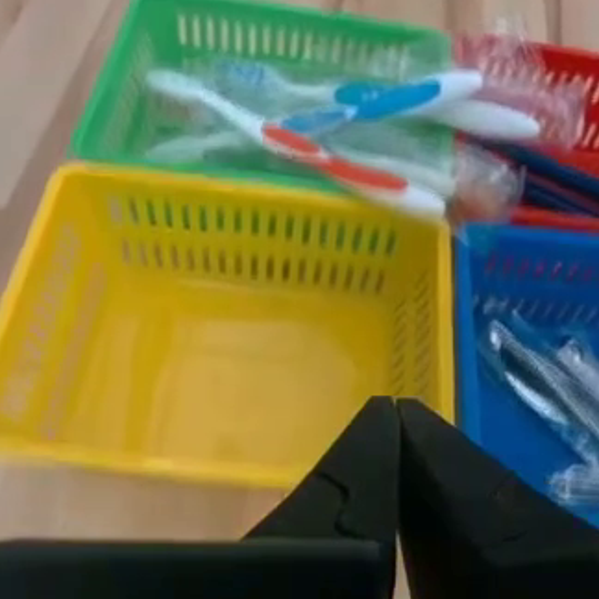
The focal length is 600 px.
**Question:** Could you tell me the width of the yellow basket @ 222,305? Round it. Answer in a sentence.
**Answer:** The yellow basket @ 222,305 is approximately 15 cm in width.

